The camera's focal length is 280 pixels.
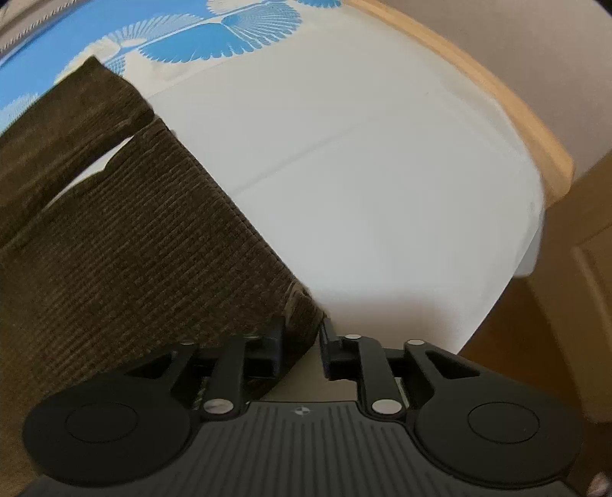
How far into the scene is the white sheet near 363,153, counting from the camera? About 23.8 centimeters.
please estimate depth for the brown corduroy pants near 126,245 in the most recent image About 17.9 centimeters.
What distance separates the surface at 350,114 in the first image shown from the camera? About 25.5 centimeters.
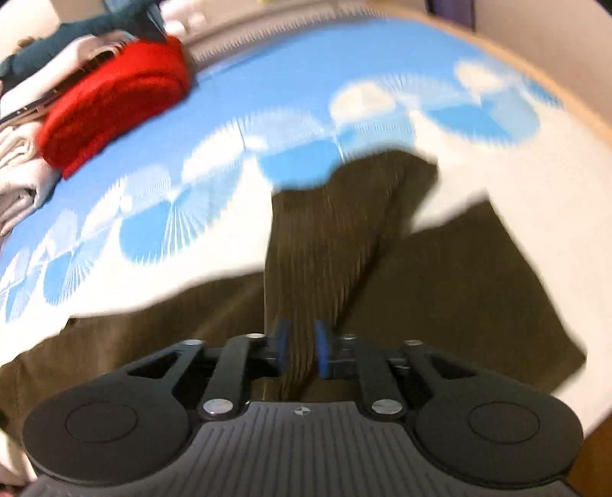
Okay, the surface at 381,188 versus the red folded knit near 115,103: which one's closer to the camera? The surface at 381,188.
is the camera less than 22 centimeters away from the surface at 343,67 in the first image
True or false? False.
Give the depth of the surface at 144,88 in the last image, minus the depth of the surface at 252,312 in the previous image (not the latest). 45.1 centimeters.
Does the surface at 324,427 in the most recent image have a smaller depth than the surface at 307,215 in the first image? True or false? True.
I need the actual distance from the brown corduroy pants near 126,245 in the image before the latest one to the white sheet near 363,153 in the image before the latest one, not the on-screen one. About 20.8 centimeters.
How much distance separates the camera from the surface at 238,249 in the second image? About 36.8 centimeters.
